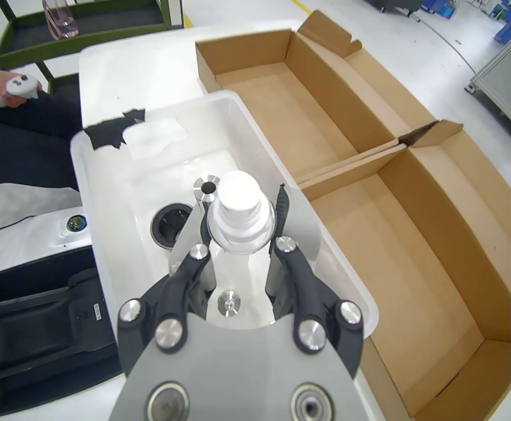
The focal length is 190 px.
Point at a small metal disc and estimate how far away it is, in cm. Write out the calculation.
Position in the image: (229, 301)
Edges: (217, 303), (240, 303)
Size in the image = 240 - 217 = 23 px
Physical size ≈ 2.8 cm
Distance from the camera = focal length * physical size / size in the image = 190 * 2.8 / 23 = 23.1 cm
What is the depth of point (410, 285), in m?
0.26
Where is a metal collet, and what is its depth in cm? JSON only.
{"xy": [206, 186], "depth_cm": 23.7}
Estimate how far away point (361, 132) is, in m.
0.33
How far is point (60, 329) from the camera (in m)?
0.44
